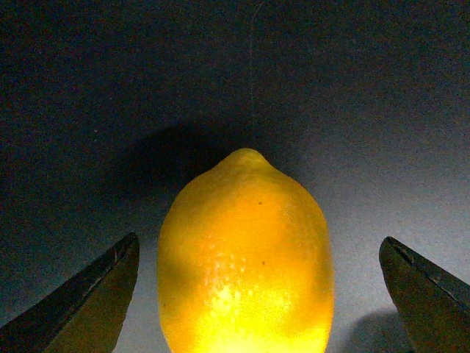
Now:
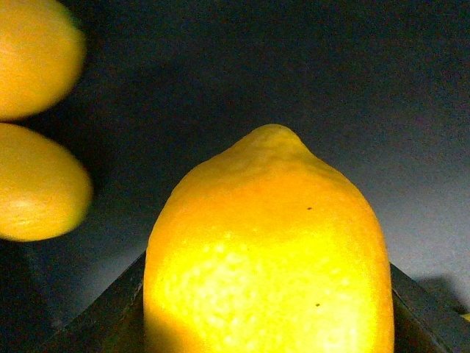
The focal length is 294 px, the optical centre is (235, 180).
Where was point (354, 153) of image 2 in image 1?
[313, 162]
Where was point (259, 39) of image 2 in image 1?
[189, 17]
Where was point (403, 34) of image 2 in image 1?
[368, 11]
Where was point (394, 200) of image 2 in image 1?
[363, 219]
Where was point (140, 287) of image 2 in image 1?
on the gripper
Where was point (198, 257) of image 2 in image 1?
moved
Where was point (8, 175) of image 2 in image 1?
out of view
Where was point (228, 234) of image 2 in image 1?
moved
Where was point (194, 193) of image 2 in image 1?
moved
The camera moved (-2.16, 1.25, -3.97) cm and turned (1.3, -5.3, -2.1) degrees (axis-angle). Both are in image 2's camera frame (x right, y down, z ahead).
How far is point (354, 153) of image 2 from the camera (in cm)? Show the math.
Same point in image 1: (313, 162)
Lens distortion: small
Without the rotation = (313, 162) rotated by (-1.3, 5.3, 2.1) degrees = (343, 172)
Disparity in y = 172 − 153 = 19 px
Pixels from centre = 172 − 180 = -8 px
Depth = (focal length × move down − pixels from centre × move ahead) ÷ disparity = (294 × 1.25 − (-8) × (-3.97)) ÷ 19 = (367.5 − 31.76) ÷ 19 = 335.74 ÷ 19 = 17.7 cm
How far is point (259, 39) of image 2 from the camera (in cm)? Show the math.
Same point in image 1: (189, 17)
Lens distortion: small
Without the rotation = (189, 17) rotated by (-1.3, 5.3, 2.1) degrees = (223, 26)
Disparity in x = 223 − 259 = -36 px
Pixels from centre = 223 − 235 = -12 px
Depth = (focal length × move right − pixels from centre × move ahead) ÷ disparity = (294 × (-2.16) − (-12) × (-3.97)) ÷ (-36) = (-635.04 − 47.64) ÷ (-36) = -682.68 ÷ (-36) = 19.0 cm
